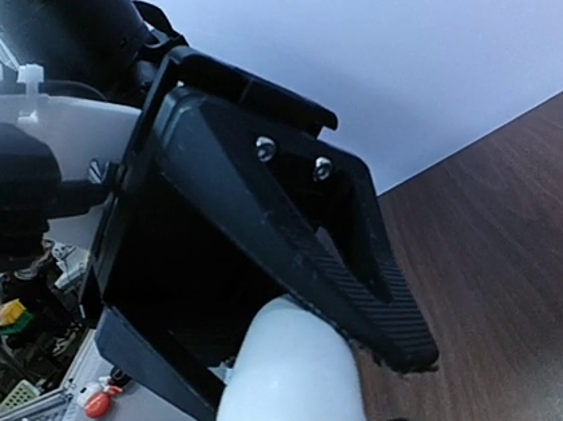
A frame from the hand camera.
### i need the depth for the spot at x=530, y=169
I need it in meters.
0.511 m

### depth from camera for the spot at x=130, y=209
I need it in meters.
0.119 m

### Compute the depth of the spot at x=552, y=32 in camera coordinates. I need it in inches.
24.5 in

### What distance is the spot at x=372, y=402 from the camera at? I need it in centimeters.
37.7 cm

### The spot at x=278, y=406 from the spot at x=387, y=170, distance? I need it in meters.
0.691 m

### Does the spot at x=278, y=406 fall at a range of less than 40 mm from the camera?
No

